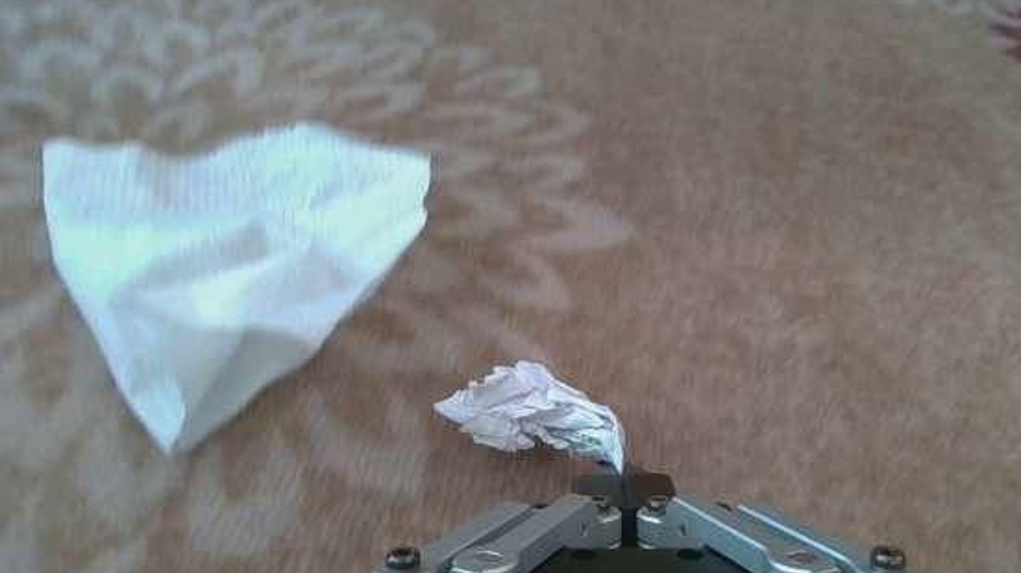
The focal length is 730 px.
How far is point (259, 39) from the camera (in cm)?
44.2
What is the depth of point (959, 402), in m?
0.276
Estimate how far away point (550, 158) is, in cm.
37.4
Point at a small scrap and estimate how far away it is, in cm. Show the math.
Location: (528, 407)
Endpoints: (452, 394), (619, 426)
Apparent size = sqrt((619 - 452)**2 + (426 - 394)**2) = 170 px
Actual size ~ 5.5 cm
Depth = focal length * actual size / apparent size = 730 * 5.5 / 170 = 23.6 cm
